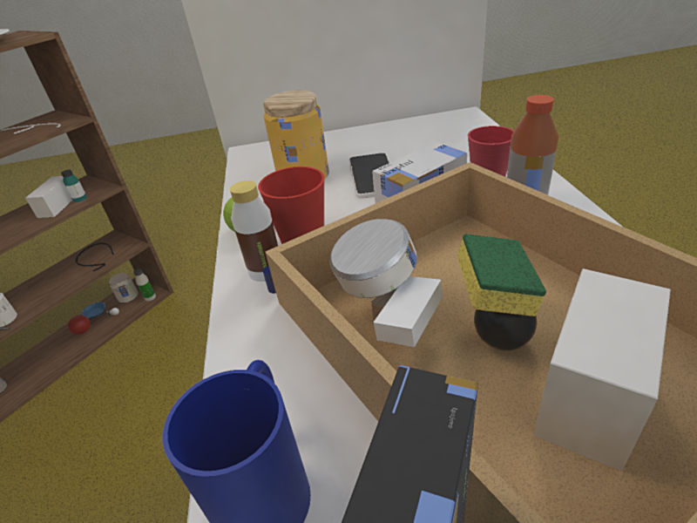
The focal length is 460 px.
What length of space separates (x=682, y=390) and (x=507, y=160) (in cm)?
37.5

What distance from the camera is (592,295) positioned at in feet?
1.198

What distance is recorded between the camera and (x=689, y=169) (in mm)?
2187

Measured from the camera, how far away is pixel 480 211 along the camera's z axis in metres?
0.612

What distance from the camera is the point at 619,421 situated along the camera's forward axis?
1.033 ft

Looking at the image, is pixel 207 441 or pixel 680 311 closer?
pixel 207 441

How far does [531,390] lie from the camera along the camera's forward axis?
1.328ft

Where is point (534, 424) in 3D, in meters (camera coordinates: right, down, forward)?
(0.153, 0.135, 0.379)

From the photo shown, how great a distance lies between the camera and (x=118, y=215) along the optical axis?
5.592 ft

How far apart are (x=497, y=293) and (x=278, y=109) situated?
448 millimetres

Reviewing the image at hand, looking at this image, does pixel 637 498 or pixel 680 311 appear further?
pixel 680 311

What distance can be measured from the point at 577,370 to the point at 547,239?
25.7 cm

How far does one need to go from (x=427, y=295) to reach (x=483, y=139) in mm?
368

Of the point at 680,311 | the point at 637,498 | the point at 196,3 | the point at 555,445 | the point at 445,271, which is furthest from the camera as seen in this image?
the point at 196,3

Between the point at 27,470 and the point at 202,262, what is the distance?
0.955m

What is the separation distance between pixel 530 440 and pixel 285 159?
1.731 feet

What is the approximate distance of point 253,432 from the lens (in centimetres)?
36.0

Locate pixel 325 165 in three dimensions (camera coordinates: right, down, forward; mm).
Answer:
(-38, -158, 757)

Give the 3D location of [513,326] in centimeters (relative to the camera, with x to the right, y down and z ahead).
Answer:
(14.7, 5.8, 40.8)

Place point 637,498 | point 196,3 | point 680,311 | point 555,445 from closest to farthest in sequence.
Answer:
1. point 637,498
2. point 555,445
3. point 680,311
4. point 196,3

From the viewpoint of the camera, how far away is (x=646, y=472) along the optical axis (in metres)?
0.339

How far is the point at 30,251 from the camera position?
7.306ft

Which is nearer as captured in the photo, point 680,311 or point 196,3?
point 680,311
